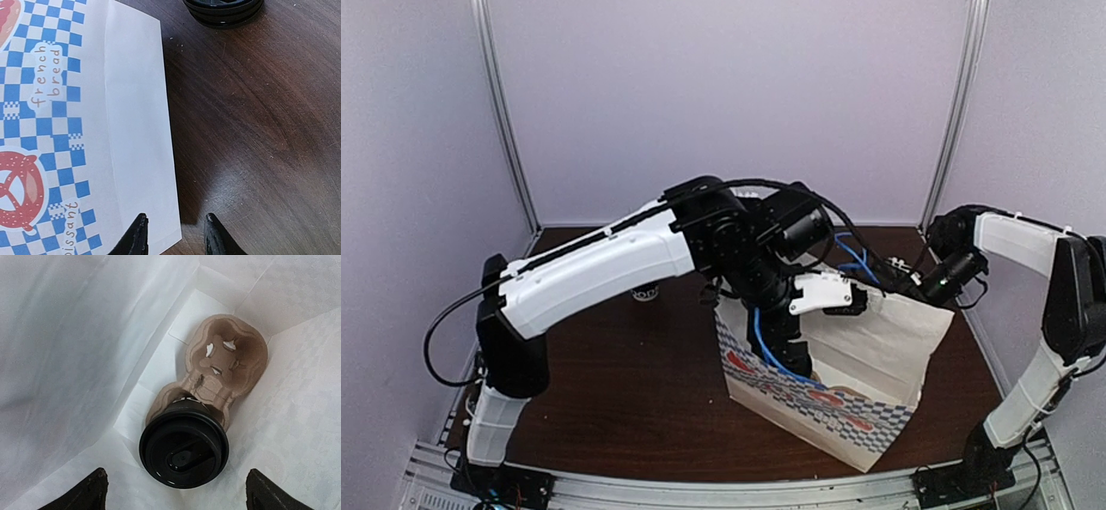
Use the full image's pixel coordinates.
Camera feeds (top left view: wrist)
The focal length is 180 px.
**Question:** How far away from the viewer does the dark wooden desk near (255, 133) sit (inches)? A rough figure will do.
**Answer:** The depth is 7 inches.

**Question:** Of the spot at pixel (96, 182) and the spot at pixel (220, 84), which is a longer way from the camera?
**Answer:** The spot at pixel (220, 84) sits farther back.

**Question:** Next, the distance between the spot at pixel (262, 240) and the dark wooden desk near (255, 133). Report lengths in inches. A rough figure will do.
**Answer:** Estimated: 5 inches.

**Question:** the spot at pixel (262, 240) vs the spot at pixel (124, 113), which is further away
**Answer:** Farther: the spot at pixel (262, 240)

**Question:** Tell me whether the spot at pixel (56, 131) is closer to the camera than the spot at pixel (306, 101).
**Answer:** Yes.

**Question:** What's the distance to the spot at pixel (30, 26) from the camera position (inches)? A rough figure will do.
**Answer:** The spot at pixel (30, 26) sits about 3 inches away.

**Question:** Between the spot at pixel (56, 131) and the spot at pixel (124, 113), what's the distance (inches)? A rough figure will do.
**Answer:** About 2 inches.

